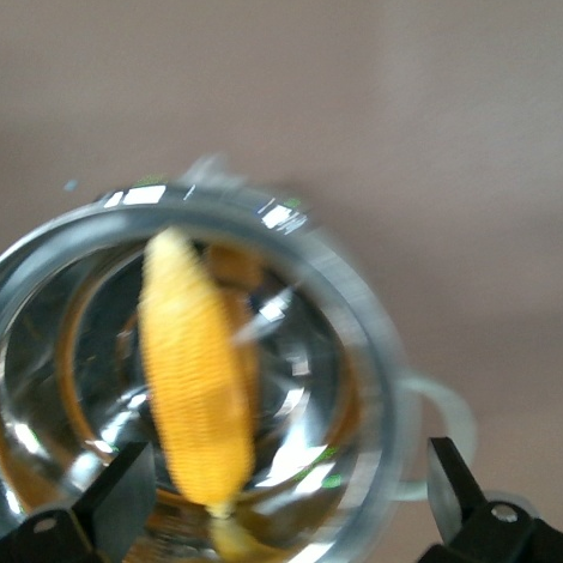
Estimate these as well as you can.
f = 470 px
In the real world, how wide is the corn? I'd put it at 1.9 inches.
